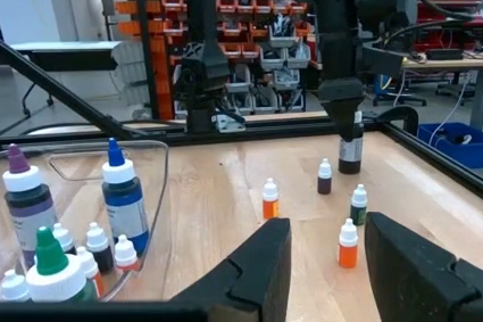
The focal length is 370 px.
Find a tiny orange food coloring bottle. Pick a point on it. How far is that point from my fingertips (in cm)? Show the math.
Where the fingertips would meet: at (328, 226), depth ≈ 10.9 cm
Tiny orange food coloring bottle: at (348, 237), depth ≈ 35.2 cm
Ahead = object depth − fingertip depth = 35.2 − 10.9 = 24.3 cm
Right of the fingertips ≈ 4.3 cm
Down from the fingertips ≈ 5.2 cm
Straight-line distance = √(ahead² + right² + down²) = √(24.3² + 4.3² + 5.2²) = 25.2 cm
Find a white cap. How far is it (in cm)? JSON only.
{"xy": [14, 287], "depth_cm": 25.9}
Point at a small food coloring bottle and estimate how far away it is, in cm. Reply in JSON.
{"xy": [325, 167], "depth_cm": 50.7}
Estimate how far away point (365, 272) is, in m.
0.349
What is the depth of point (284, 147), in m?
0.686
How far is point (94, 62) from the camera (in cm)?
291.6
